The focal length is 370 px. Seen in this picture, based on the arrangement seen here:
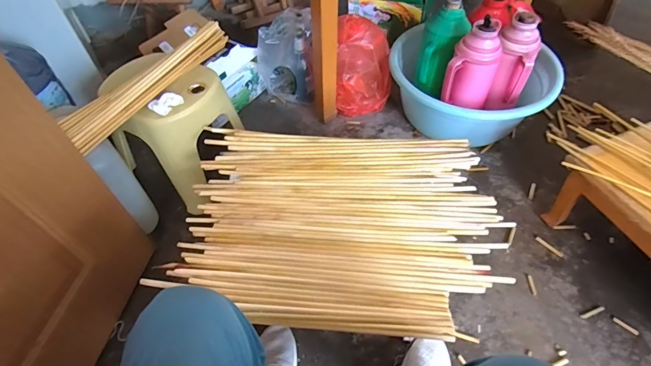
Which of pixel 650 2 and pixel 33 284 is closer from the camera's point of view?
pixel 33 284

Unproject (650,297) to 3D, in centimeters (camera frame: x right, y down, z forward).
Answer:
(76.9, 27.1, 87.7)

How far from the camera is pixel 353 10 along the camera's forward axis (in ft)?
4.21

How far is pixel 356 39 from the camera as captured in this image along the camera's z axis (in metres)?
1.06

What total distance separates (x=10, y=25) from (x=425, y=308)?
4.840ft

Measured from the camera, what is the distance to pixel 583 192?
2.765 ft

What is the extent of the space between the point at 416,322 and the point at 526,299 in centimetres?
42.3

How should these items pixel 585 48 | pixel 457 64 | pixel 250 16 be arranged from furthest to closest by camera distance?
pixel 250 16, pixel 585 48, pixel 457 64

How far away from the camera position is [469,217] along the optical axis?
28.86 inches

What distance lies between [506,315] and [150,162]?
1.08 meters

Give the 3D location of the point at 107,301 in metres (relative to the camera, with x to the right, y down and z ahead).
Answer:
(-0.461, 0.251, 0.783)

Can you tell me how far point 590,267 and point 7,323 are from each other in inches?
47.71

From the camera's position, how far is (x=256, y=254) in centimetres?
69.0

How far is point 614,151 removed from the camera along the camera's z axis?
80.4 centimetres

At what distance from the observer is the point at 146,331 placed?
382 mm

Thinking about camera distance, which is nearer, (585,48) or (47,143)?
(47,143)

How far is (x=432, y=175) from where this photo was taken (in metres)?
0.79

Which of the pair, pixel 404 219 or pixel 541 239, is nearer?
pixel 404 219

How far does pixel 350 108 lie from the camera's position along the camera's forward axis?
1.21m

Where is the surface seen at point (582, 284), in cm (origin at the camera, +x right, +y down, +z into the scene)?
(62.4, 24.8, 90.2)

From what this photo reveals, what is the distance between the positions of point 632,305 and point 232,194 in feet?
3.18

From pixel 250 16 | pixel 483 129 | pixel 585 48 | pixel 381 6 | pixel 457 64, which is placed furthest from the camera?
pixel 250 16

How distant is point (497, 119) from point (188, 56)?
823 millimetres
